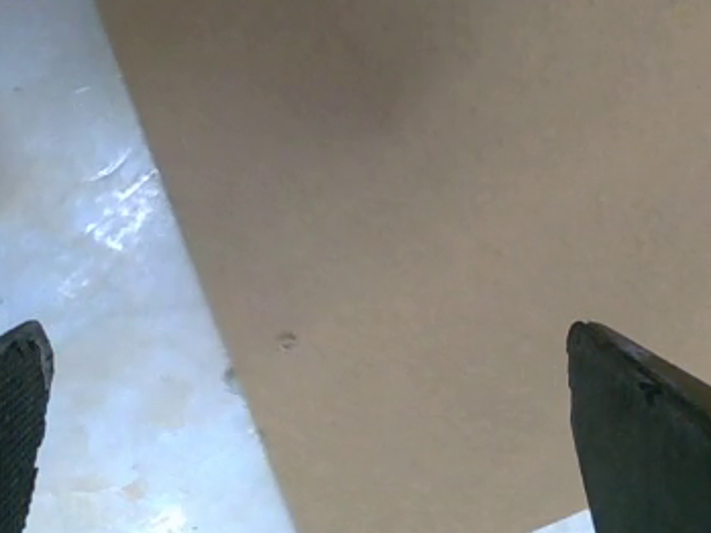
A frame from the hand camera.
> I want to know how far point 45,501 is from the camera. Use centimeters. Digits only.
21
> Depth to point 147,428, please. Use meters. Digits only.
0.21
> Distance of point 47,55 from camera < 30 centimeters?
yes
